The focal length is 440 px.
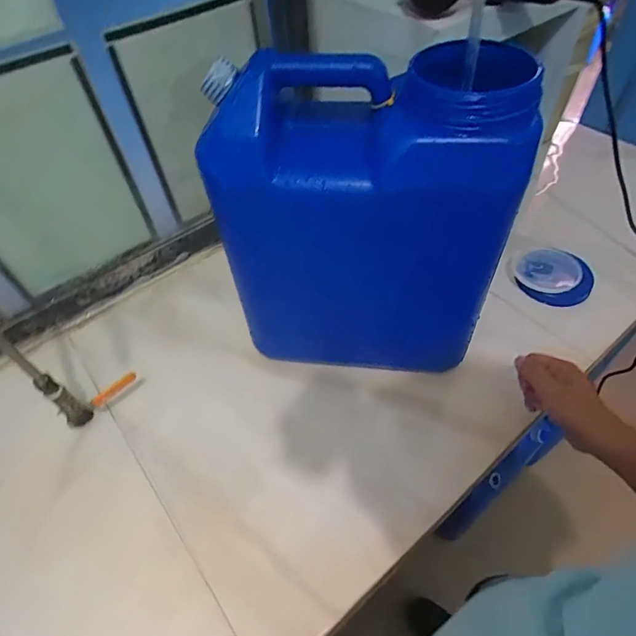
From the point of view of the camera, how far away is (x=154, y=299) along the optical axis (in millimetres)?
756

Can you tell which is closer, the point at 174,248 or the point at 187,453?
the point at 187,453

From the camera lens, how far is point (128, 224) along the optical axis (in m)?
0.73

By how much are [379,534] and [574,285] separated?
1.616ft

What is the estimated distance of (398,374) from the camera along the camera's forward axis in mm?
682

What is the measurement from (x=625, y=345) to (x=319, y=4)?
0.81m

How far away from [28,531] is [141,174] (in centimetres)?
51.8

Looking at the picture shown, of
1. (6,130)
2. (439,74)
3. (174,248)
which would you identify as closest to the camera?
(439,74)

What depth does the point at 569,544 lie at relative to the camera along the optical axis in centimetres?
121.3

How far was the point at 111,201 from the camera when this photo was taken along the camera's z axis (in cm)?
69.5

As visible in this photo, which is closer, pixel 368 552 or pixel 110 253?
pixel 368 552

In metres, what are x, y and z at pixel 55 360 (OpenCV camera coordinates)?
(-0.422, 0.069, 0.701)

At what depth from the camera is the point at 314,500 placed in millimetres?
561

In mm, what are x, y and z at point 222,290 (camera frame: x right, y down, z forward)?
(-169, -48, 772)

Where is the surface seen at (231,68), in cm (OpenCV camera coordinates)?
(-8.3, -23.8, 41.7)

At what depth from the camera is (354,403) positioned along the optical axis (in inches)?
24.56

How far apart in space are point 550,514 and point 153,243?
4.114 feet

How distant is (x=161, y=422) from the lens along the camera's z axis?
0.63m

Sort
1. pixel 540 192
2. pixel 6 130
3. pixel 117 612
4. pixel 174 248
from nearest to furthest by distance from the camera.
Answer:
pixel 117 612 → pixel 6 130 → pixel 174 248 → pixel 540 192

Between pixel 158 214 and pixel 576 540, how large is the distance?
1351 millimetres

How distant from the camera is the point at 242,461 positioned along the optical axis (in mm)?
588

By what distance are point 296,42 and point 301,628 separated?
0.82 meters

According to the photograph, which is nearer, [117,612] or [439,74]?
[439,74]
